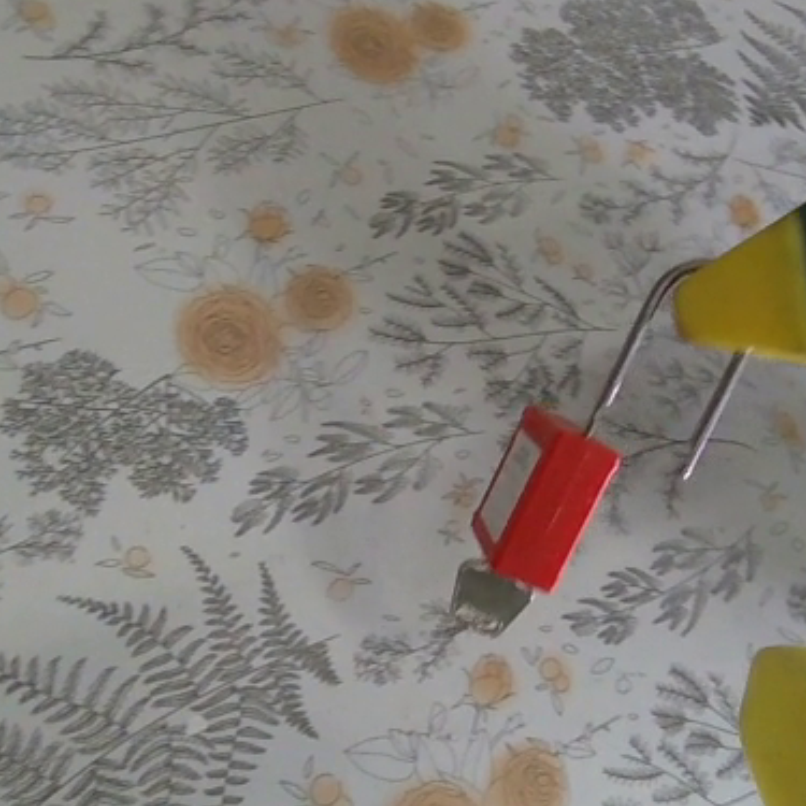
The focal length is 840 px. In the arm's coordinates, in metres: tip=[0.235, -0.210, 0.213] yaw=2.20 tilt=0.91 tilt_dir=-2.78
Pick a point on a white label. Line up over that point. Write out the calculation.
White label: at (521, 458)
Going straight down, the gripper lands at: (144, 735)
Offset right in the image ≈ 0.094 m
Offset up in the image ≈ 0.073 m
Image right, in the arm's axes = (cos(yaw), sin(yaw)) = (cos(2.20), sin(2.20)) = (-0.589, 0.808)
Image up, in the arm's axes = (-sin(yaw), cos(yaw)) = (-0.808, -0.589)
Move = offset right × image right + offset up × image up = 0.094 × (-0.589, 0.808) + 0.073 × (-0.808, -0.589) = (-0.114, 0.033) m
Target = tip + move = (0.235, -0.210) + (-0.114, 0.033) = (0.121, -0.177) m
Distance to move = √((-0.114)² + 0.033²) = 0.119 m
Lined up before moving (within 0.02 m)? 0.119 ≥ 0.02, so no
